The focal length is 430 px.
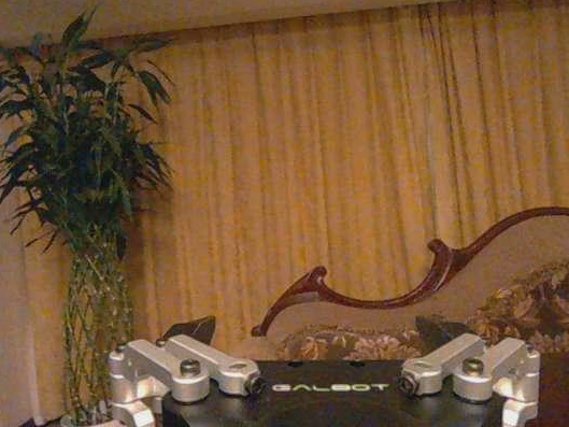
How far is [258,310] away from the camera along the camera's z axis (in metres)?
2.544

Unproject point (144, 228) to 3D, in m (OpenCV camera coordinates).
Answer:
(-0.845, 0.092, 2.579)

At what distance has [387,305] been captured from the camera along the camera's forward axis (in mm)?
1933

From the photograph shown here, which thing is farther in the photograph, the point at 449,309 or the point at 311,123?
the point at 311,123

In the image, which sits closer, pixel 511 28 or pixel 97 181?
pixel 97 181

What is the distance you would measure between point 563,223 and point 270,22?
1943 millimetres

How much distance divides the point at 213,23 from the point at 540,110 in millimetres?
1993

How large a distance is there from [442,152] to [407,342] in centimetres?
125.7

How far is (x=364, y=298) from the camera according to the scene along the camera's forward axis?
98.71 inches

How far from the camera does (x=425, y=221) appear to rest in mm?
2465

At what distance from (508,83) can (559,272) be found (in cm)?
132.7

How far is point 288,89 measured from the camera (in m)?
2.560

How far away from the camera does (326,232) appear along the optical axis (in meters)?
2.520

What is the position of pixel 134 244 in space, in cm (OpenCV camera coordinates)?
(-90.4, 19.0, 257.7)

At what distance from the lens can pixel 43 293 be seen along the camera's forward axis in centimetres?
258.1

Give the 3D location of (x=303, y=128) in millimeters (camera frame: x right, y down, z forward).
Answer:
(116, -506, 2543)

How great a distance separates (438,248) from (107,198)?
1.536 m

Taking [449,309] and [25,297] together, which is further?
[25,297]

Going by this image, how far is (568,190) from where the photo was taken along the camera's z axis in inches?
95.70

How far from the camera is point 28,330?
2574 millimetres

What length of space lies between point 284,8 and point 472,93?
1.202 metres
